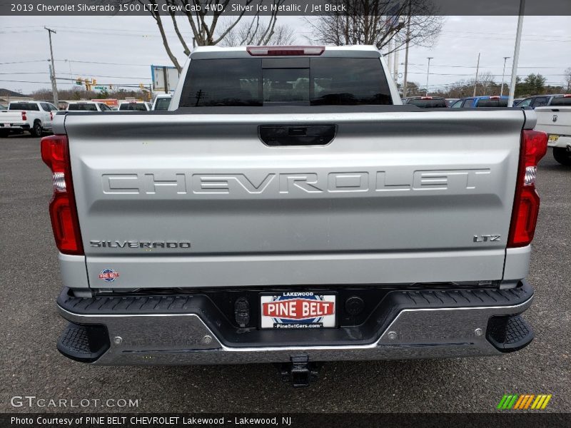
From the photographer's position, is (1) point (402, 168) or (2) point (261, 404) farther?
(2) point (261, 404)

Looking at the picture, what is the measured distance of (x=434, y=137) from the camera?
1.87 m

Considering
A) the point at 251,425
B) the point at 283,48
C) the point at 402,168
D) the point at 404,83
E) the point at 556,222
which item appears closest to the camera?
the point at 402,168

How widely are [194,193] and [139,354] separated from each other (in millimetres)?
822

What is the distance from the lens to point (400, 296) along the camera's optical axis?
202 cm

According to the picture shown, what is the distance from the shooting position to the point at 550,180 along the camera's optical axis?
30.9 feet

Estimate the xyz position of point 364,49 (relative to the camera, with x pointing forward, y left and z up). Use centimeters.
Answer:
(383, -73, 153)

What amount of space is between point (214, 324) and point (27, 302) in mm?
2684

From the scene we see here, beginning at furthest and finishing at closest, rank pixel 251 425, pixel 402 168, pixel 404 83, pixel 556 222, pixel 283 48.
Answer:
pixel 404 83 > pixel 556 222 > pixel 283 48 > pixel 251 425 > pixel 402 168

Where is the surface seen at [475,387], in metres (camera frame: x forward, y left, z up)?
(2.60, -1.20, -1.10)

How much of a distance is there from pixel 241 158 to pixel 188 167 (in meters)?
0.24

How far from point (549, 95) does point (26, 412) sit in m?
17.1

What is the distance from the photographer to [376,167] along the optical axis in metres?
1.87

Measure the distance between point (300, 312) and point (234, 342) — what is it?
35 cm

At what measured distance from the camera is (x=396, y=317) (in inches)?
76.7

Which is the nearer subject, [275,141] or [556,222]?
[275,141]

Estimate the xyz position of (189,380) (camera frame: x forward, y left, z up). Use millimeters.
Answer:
(2691, 627, -1088)

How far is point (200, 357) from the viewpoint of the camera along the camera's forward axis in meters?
1.97

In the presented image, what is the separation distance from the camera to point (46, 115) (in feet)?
78.7

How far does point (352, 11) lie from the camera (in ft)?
71.3

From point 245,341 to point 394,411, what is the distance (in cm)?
106

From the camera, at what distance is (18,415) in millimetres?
2383

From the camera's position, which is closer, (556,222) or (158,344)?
(158,344)
